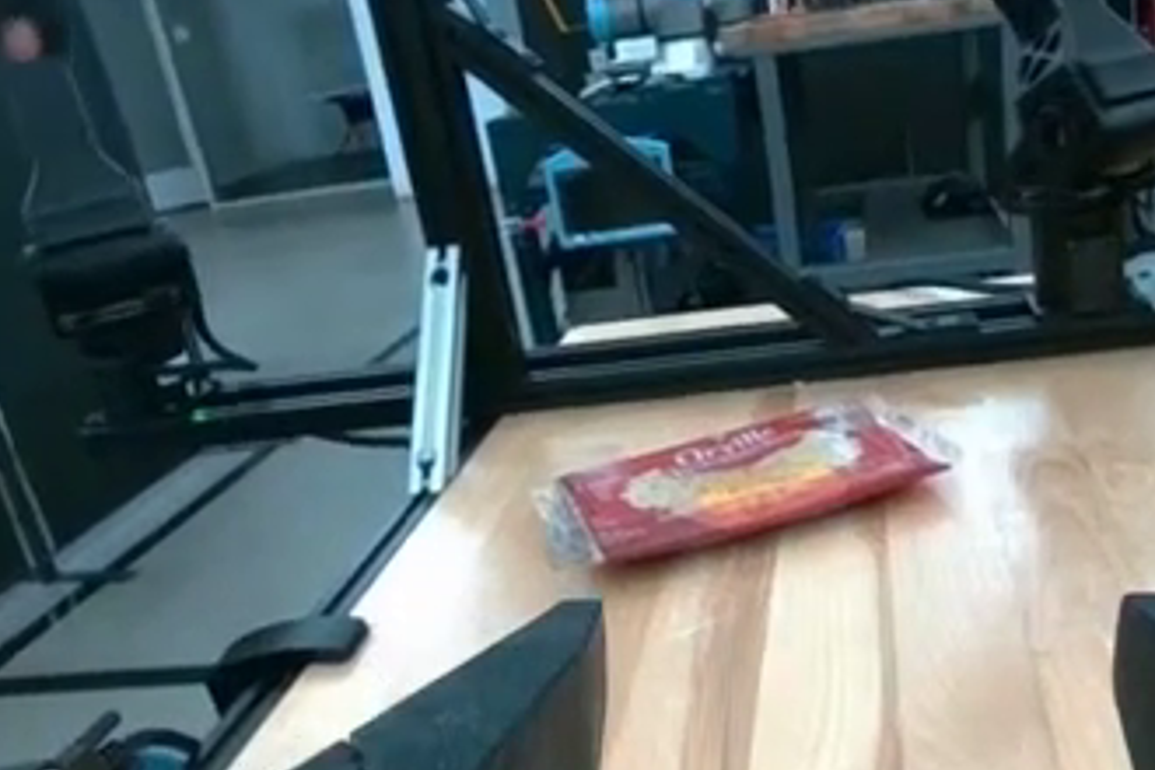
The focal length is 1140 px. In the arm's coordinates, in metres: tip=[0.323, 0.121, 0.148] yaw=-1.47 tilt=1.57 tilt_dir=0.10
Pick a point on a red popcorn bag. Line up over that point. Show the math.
Red popcorn bag: pixel (754, 477)
Going straight down, the gripper lands: below the picture
Gap right in the picture ≈ -0.032 m
Gap up in the picture ≈ 0.374 m
Picture right, in the arm's axes = (cos(yaw), sin(yaw)) = (cos(-1.47), sin(-1.47)) = (0.101, -0.995)
Picture up, in the arm's axes = (-sin(yaw), cos(yaw)) = (0.995, 0.101)
Move = gap right × picture right + gap up × picture up = -0.032 × (0.101, -0.995) + 0.374 × (0.995, 0.101) = (0.369, 0.070) m
Target = tip + move = (0.323, 0.121) + (0.369, 0.070) = (0.692, 0.191) m
Distance to move = √(0.369² + 0.070²) = 0.376 m
Lined up already (within 0.02 m)? 0.376 ≥ 0.02, so no
